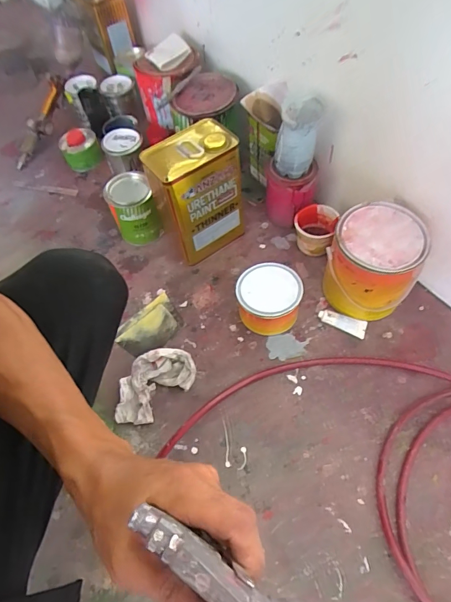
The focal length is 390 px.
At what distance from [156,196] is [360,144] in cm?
42.7

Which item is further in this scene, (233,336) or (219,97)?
(219,97)

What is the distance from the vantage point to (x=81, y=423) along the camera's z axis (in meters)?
0.302

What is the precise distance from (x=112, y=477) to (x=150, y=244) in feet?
2.352

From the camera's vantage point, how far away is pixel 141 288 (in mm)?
872

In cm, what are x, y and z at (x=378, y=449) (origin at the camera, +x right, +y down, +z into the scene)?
(25.2, 24.3, 63.8)

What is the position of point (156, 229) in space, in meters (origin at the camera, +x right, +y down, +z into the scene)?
(-0.160, -0.167, 0.902)

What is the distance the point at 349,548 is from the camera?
0.574m

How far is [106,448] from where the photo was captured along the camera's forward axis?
29.6 cm

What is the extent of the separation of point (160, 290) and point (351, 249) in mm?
409

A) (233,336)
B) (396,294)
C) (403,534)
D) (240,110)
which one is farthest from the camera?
(240,110)

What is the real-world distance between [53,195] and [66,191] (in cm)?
3.8

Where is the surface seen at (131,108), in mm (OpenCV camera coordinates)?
(-291, -599, 1212)

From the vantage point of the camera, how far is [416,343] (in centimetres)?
73.4

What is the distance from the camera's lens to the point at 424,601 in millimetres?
528

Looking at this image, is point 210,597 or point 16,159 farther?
point 16,159

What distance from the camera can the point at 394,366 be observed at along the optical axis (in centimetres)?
70.9

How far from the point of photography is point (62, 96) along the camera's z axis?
4.070 ft

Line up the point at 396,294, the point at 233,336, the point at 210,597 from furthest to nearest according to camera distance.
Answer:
1. the point at 233,336
2. the point at 396,294
3. the point at 210,597

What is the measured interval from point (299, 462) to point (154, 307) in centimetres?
42.0

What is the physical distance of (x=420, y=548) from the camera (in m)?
0.570

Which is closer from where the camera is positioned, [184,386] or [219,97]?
[184,386]

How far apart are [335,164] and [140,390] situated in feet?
1.958
